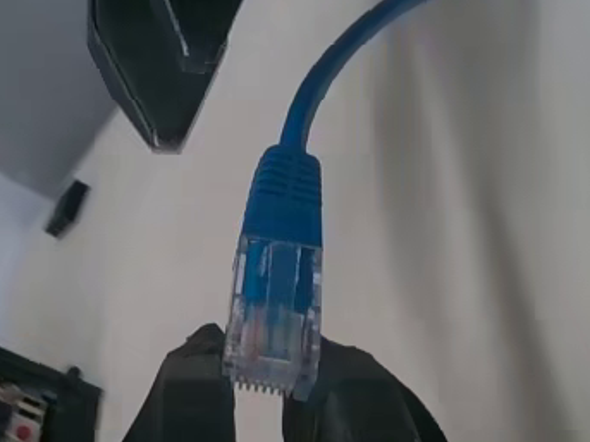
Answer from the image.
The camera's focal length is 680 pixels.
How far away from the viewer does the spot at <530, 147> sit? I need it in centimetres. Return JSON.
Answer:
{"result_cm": 17.8}
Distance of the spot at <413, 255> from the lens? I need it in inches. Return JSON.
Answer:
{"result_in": 7.7}
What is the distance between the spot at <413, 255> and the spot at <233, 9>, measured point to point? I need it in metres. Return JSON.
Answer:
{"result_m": 0.102}
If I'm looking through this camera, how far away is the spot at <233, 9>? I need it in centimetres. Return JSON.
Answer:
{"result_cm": 11.4}
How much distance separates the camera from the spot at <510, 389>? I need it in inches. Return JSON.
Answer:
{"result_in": 5.8}
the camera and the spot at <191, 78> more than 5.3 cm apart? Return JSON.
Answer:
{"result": true}
